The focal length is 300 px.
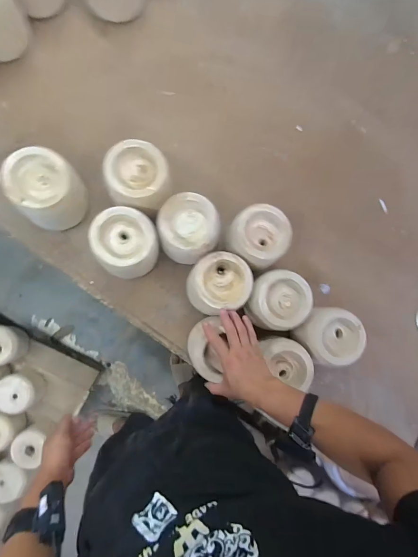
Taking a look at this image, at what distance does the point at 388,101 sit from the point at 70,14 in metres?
0.757

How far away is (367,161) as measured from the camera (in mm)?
775

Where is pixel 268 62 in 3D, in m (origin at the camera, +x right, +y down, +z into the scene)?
(0.159, -0.553, 0.841)

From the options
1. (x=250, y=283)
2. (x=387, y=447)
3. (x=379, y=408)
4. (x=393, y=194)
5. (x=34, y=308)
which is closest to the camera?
(x=387, y=447)

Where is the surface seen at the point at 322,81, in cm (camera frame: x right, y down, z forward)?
(28.9, -48.9, 80.8)

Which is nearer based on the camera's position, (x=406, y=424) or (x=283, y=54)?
(x=406, y=424)

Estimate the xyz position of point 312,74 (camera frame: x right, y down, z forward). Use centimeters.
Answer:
(26.6, -51.2, 81.6)

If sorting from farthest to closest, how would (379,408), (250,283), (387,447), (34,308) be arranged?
1. (34,308)
2. (379,408)
3. (250,283)
4. (387,447)

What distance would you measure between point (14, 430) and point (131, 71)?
1145mm

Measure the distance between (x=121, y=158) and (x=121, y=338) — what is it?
0.848 metres

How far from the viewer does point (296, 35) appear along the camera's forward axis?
820 mm

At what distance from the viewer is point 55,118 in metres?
0.745

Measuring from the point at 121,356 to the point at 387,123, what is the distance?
1.196 m

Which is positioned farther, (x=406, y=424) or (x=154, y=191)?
(x=406, y=424)

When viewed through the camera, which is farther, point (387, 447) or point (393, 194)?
point (393, 194)

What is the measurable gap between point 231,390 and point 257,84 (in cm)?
79.3

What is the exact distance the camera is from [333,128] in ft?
2.647

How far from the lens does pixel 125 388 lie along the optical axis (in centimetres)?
125.1

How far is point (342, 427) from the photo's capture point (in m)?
0.454

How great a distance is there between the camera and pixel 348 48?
2.582 ft

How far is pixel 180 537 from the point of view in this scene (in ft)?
0.928

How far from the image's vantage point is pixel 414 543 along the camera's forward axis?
0.218 m

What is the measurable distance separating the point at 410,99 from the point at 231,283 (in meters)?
0.617
